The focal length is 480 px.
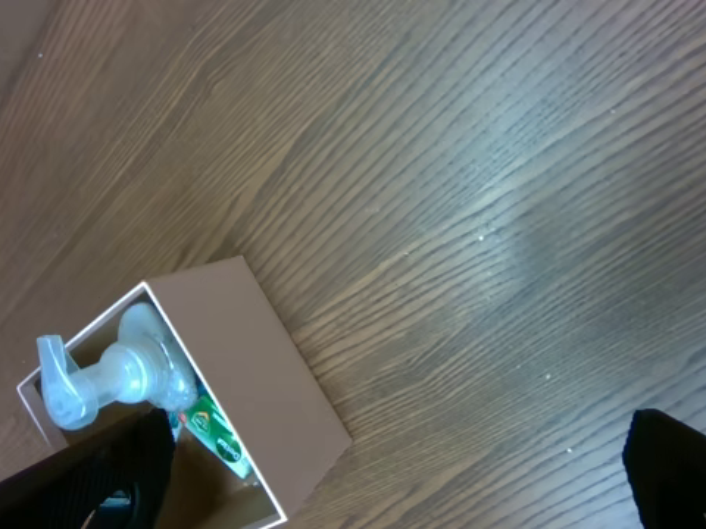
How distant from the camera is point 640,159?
0.926 feet

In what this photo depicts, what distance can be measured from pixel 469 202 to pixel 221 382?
0.213 metres

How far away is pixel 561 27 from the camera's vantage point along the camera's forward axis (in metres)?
0.288

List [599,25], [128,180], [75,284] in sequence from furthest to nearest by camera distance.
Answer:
[75,284], [128,180], [599,25]

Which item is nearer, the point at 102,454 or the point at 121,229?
the point at 102,454

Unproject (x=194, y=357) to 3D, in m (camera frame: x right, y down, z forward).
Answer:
(-0.105, 0.063, 0.330)

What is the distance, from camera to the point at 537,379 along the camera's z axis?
1.095ft

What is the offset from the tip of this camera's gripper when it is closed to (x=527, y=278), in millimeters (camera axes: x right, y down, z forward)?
(115, -25, 230)

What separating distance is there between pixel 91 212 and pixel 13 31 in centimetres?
18.4

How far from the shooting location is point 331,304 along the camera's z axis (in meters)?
0.396

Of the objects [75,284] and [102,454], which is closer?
[102,454]

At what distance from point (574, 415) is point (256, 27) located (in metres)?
0.380

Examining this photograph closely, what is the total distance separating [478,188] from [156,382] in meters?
0.255

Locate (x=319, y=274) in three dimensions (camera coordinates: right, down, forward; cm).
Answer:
(-2.6, 0.8, 39.6)

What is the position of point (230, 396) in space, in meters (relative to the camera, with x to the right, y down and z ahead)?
(-0.083, 0.090, 0.334)

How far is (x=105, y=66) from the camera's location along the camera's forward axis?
0.457 meters

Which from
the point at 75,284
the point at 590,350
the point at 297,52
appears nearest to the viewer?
the point at 590,350

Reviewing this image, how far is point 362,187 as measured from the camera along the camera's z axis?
1.201ft

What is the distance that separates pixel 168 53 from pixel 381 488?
417mm

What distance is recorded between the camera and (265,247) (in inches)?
16.32

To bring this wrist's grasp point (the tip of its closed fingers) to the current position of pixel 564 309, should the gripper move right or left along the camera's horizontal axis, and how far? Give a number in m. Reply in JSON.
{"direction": "right", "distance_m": 0.138}

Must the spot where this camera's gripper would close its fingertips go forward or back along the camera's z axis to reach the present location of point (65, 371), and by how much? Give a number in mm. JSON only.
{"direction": "forward", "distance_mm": 189}

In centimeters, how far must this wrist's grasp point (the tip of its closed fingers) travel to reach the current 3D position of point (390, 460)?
33.2

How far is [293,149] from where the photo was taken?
0.386 meters

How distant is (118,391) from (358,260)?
0.186m

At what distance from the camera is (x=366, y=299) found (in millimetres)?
382

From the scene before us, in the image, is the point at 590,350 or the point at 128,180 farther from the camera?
the point at 128,180
